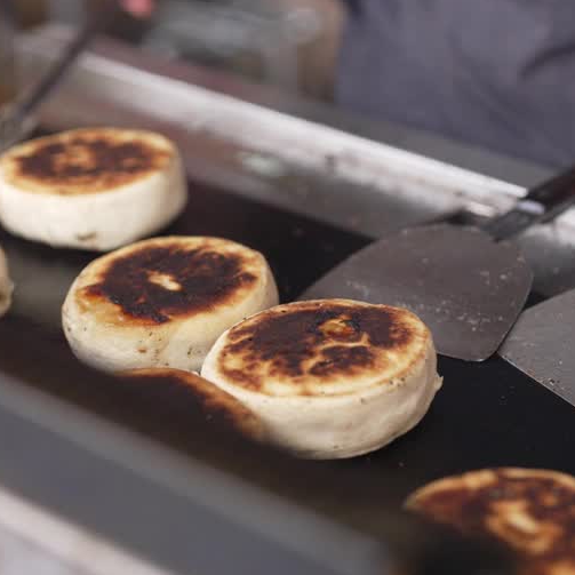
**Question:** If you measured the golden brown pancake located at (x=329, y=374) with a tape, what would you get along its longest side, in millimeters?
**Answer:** 93 millimeters.

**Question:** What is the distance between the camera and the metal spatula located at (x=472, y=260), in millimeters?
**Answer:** 867 millimeters.

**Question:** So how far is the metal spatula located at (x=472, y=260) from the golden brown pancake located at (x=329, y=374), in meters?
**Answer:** 0.129 meters.

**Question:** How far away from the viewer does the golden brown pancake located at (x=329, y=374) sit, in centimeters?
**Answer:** 76.8 centimeters.

